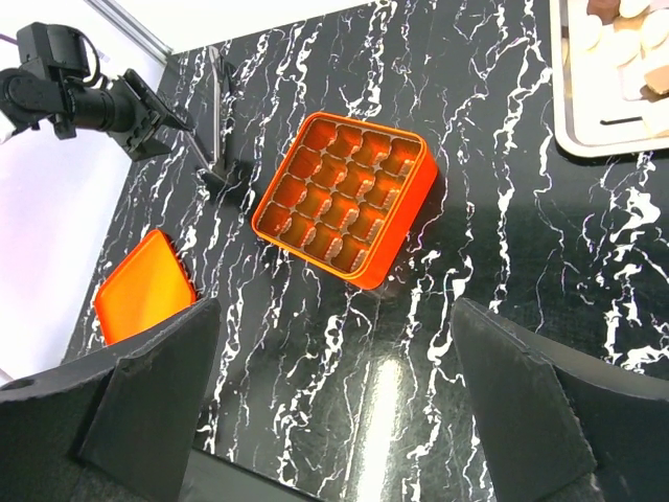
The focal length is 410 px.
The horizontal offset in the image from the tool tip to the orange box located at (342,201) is 0.008 metres to the right.
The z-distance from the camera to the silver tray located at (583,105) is 0.444 metres.
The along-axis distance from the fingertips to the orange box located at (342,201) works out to 0.311 metres.
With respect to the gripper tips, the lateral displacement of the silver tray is 0.272 metres to the right.
